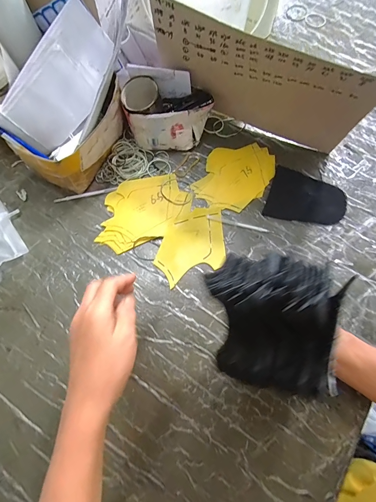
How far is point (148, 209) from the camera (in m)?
0.466
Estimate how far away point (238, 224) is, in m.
0.454
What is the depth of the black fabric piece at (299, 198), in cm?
46.8
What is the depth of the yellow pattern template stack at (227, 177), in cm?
48.8
